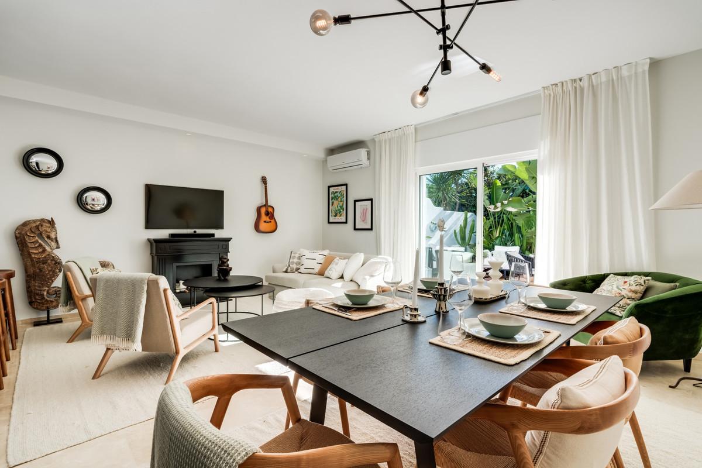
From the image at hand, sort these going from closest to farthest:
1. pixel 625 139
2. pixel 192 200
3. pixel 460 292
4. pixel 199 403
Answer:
pixel 460 292 → pixel 199 403 → pixel 625 139 → pixel 192 200

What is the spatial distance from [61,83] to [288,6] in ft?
9.67

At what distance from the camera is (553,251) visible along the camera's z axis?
3656mm

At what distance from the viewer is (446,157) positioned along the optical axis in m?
4.71

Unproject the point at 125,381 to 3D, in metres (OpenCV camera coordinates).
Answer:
(-1.61, 1.05, 2.46)

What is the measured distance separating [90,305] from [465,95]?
14.3 ft

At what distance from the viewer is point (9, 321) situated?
10.1 feet

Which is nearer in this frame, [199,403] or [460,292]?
[460,292]

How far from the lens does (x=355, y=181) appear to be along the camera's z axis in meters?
6.00

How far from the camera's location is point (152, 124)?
444 centimetres

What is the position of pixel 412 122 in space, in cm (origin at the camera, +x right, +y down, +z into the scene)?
(88, -159, 493)

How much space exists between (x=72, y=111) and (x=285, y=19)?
323 cm

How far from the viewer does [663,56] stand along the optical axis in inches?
120

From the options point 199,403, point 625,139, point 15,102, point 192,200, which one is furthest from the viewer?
point 192,200

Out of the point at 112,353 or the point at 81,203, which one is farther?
the point at 81,203

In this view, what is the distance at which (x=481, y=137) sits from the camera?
4.34 meters

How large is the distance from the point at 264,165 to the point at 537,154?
13.4 feet

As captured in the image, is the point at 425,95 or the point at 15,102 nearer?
the point at 425,95

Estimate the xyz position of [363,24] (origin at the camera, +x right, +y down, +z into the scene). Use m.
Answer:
(0.09, -1.54, 2.54)

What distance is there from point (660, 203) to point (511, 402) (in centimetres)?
168

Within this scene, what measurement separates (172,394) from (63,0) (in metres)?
2.90

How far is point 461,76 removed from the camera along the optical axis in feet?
11.1

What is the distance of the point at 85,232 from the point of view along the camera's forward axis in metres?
4.24
